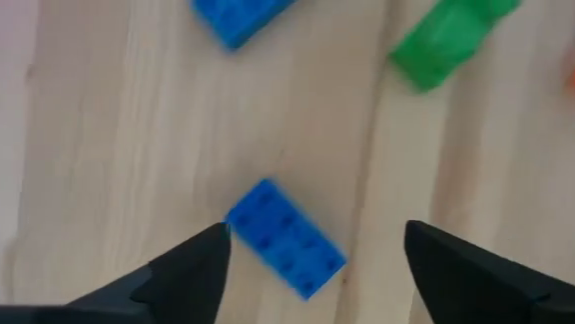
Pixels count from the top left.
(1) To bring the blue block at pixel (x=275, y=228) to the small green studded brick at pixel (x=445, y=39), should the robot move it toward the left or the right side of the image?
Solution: Right
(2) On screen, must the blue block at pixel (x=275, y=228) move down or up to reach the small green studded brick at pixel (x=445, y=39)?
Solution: Up
